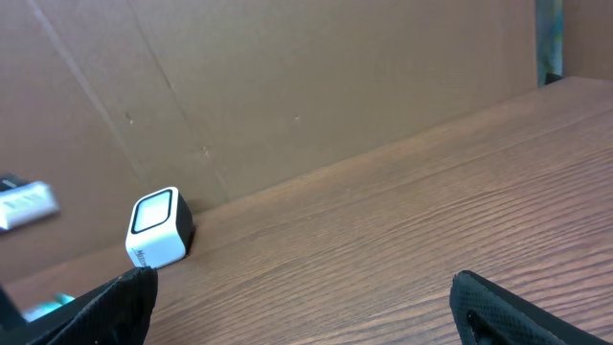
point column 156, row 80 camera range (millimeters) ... 565
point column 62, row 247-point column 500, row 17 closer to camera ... point column 500, row 17
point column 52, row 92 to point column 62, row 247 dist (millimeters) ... 343
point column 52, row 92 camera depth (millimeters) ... 558
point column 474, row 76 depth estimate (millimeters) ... 612
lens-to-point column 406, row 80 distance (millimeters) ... 604
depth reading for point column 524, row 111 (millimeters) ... 563
